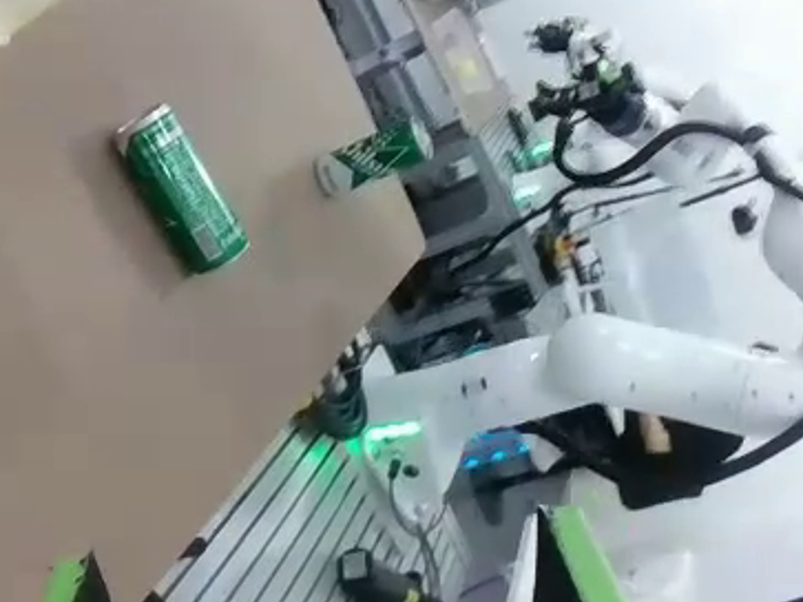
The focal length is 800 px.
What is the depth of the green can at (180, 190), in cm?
66.1
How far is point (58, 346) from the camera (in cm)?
55.5
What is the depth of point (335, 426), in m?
1.02
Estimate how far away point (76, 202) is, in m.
0.63
